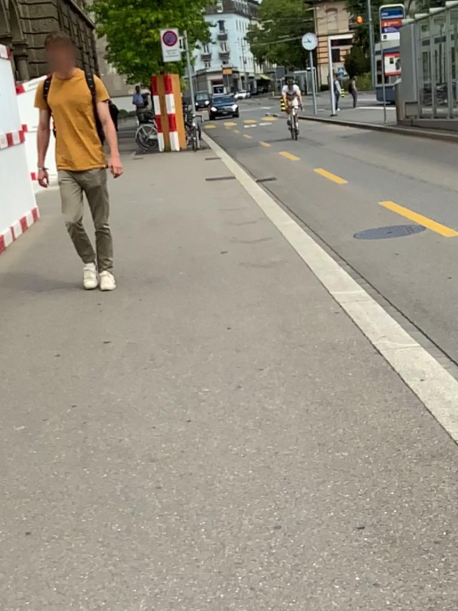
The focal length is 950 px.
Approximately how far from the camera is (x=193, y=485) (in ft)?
11.7

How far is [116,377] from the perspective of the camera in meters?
4.99

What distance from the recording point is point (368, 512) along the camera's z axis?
3201 millimetres

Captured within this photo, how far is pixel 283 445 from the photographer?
389 cm

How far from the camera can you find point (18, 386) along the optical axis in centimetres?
494

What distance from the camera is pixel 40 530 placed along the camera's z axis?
328cm

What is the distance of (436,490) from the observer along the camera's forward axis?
3333 mm
